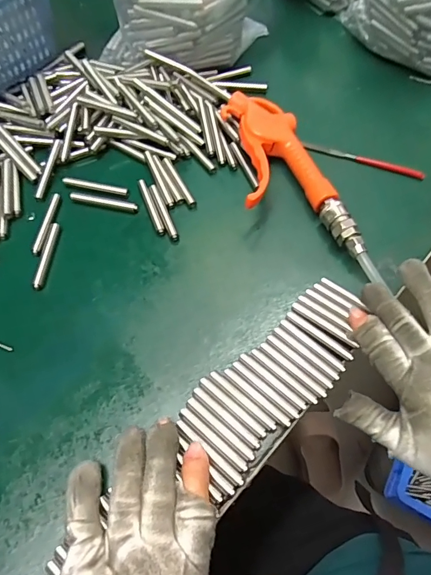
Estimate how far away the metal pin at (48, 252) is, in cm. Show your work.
Edges: (56, 222), (36, 290)
Actual size ~ 5.7 cm
Apparent size = sqrt((56 - 36)**2 + (290 - 222)**2) = 71 px
Focal length ~ 420 px
Depth = focal length * actual size / apparent size = 420 * 5.7 / 71 = 33.7 cm
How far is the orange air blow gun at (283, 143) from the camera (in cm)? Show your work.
Edges: (265, 99), (370, 281)
Actual size ~ 18.1 cm
Apparent size = sqrt((370 - 265)**2 + (281 - 99)**2) = 210 px
Depth = focal length * actual size / apparent size = 420 * 18.1 / 210 = 36.2 cm
